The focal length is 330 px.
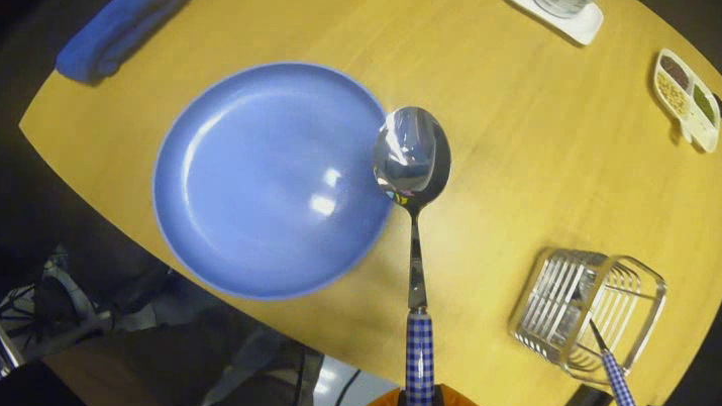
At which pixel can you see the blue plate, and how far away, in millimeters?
(264, 178), 272 millimeters

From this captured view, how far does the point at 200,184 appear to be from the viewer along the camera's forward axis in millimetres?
267

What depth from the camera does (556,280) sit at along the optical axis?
22.2 cm

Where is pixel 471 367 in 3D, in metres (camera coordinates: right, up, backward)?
(0.098, -0.172, -0.257)

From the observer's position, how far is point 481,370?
0.839ft

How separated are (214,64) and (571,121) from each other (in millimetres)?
374

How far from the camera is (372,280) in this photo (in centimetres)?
26.9

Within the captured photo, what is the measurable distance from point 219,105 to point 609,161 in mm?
380

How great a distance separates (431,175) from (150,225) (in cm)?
27.0

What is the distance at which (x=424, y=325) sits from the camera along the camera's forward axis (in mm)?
127

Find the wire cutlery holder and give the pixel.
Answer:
[590, 312]

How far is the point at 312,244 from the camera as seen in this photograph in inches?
10.30

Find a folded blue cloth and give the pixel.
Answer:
[122, 28]

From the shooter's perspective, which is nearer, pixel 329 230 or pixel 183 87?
pixel 329 230

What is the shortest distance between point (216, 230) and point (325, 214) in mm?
96

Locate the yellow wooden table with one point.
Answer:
(536, 148)

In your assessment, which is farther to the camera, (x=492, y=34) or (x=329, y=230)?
(x=492, y=34)

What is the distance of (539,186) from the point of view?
274 millimetres

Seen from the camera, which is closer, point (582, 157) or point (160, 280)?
point (582, 157)

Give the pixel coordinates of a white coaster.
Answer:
(583, 26)

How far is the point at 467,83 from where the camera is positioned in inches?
11.34

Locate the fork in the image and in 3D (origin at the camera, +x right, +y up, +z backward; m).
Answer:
(619, 387), at (0.174, -0.138, -0.139)

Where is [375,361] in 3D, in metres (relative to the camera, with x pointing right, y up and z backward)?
(0.008, -0.158, -0.260)
